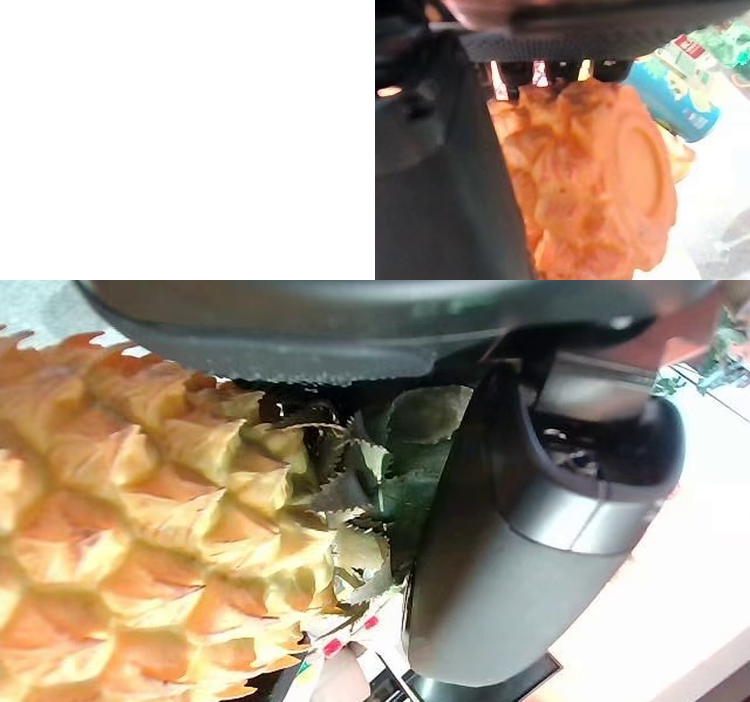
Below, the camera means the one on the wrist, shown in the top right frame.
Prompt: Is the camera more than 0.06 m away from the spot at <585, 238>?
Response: Yep

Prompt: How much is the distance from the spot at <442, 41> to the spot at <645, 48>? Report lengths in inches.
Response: Roughly 1.8 in

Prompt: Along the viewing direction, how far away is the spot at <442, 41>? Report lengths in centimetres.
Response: Roughly 5.3 cm

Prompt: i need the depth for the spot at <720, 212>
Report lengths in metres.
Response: Roughly 0.348 m

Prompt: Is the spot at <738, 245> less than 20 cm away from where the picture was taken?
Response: Nope

